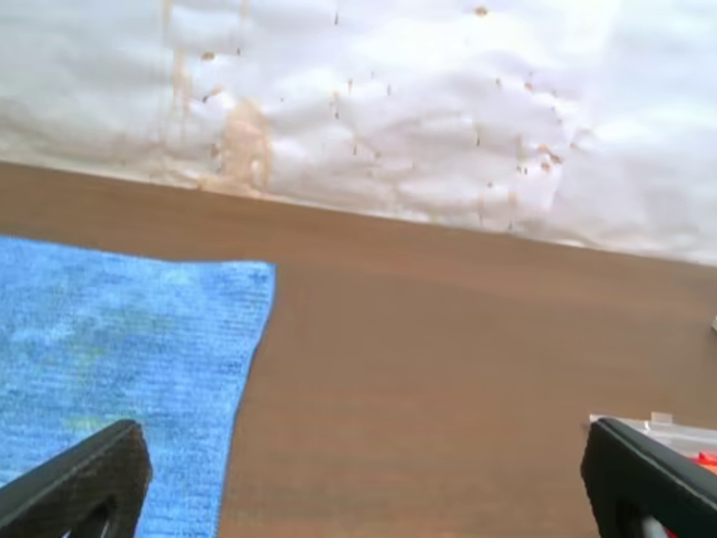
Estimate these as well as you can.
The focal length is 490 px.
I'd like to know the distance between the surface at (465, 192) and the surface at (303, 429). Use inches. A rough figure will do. 16 inches
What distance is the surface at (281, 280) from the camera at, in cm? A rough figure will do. 46 centimetres
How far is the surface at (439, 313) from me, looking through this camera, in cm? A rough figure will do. 45 centimetres
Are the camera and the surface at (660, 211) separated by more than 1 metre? No
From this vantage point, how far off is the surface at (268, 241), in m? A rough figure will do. 0.52 metres
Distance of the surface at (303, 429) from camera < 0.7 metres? Yes
